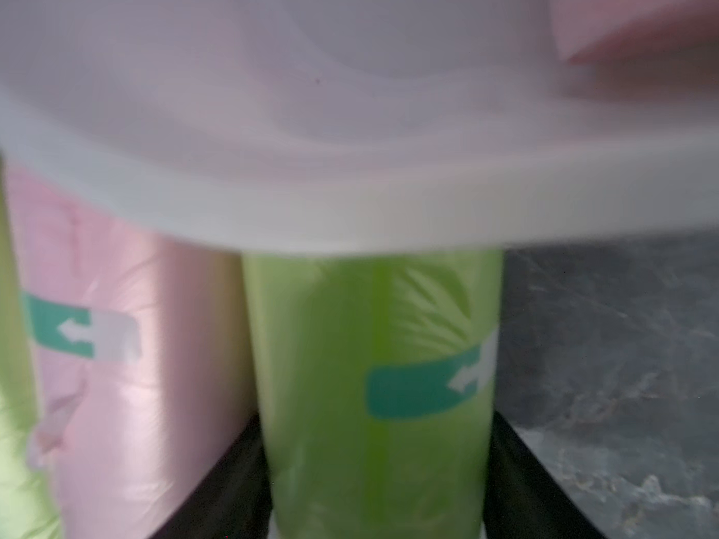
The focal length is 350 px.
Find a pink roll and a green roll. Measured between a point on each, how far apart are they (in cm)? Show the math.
Pink roll: at (133, 298), depth ≈ 6.9 cm
Green roll: at (384, 440), depth ≈ 6.2 cm
Offset across the image ≈ 5.4 cm
Depth offset = 6.9 - 6.2 = 0.7 cm
Straight-line distance = √(offset across the image² + depth offset²) = √(5.4² + 0.7²) = 5.4 cm
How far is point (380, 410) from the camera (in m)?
0.061
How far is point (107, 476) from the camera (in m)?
0.077
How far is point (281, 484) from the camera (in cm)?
7.1
